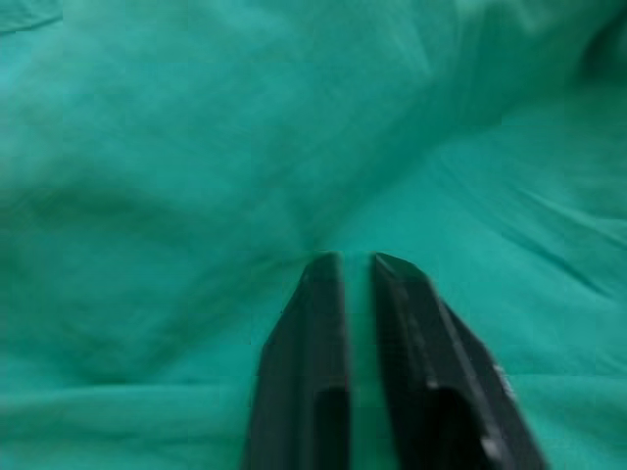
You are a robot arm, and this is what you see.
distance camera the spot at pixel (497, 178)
About 0.117m.

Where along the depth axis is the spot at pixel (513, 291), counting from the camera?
About 0.101m.

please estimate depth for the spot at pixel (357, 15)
About 0.080m.

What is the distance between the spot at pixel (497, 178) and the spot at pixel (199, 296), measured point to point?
About 0.092m.

